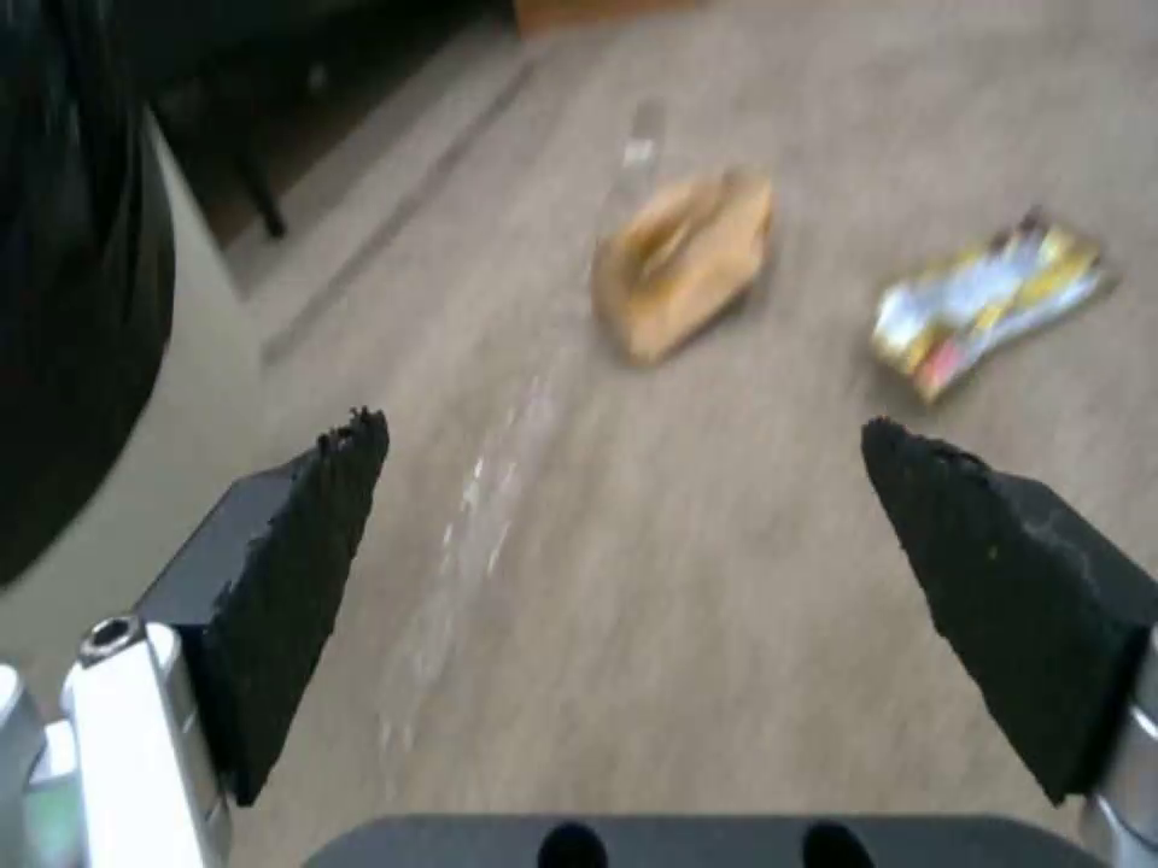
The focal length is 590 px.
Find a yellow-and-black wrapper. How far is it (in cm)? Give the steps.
Pixel: (984, 303)
Edge pixels: (958, 255), (1012, 339)
Size in pixels = √((1012 - 958)² + (339 - 255)²) = 100 px
True size ≈ 6.9 cm
Depth = focal length × true size / size in pixels = 590 × 6.9 / 100 = 40.7 cm
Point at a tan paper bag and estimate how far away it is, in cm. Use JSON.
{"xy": [682, 259], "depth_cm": 49.3}
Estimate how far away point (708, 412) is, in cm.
44.3
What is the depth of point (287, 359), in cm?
64.8
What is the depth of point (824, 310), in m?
0.48
